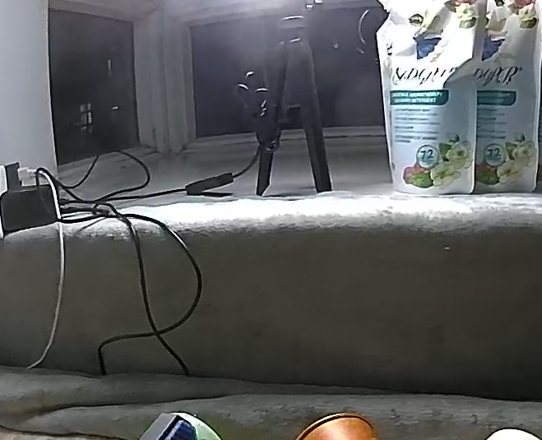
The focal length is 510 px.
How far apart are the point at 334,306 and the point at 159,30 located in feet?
3.15

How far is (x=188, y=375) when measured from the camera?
1.480 feet

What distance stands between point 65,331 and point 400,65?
16.72 inches

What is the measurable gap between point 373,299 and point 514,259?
11.3cm

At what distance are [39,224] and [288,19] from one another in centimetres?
31.9

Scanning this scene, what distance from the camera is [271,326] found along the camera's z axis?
1.361 ft

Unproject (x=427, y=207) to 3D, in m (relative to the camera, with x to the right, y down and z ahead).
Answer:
(0.119, -0.011, 0.377)

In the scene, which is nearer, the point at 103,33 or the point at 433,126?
the point at 433,126

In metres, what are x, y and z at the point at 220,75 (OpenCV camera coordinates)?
(-0.133, -0.350, 1.203)

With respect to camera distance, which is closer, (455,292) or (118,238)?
(455,292)

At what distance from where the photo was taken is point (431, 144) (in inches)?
17.75

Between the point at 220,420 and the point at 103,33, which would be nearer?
the point at 220,420

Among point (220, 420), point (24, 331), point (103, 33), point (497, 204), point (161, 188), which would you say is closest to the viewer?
point (497, 204)

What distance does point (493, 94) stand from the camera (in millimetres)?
434

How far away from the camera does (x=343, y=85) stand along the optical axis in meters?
1.13

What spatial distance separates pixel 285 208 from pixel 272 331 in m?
0.10

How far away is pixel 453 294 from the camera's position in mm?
365

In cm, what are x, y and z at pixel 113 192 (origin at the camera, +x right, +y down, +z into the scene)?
(-21.1, -4.0, 65.5)

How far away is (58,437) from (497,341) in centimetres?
42.6

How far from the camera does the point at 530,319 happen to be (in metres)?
0.35

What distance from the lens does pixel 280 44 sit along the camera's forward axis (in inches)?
18.52

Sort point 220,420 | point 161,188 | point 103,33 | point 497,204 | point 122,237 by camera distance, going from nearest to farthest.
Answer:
1. point 497,204
2. point 220,420
3. point 122,237
4. point 161,188
5. point 103,33

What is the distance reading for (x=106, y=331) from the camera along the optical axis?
467 mm
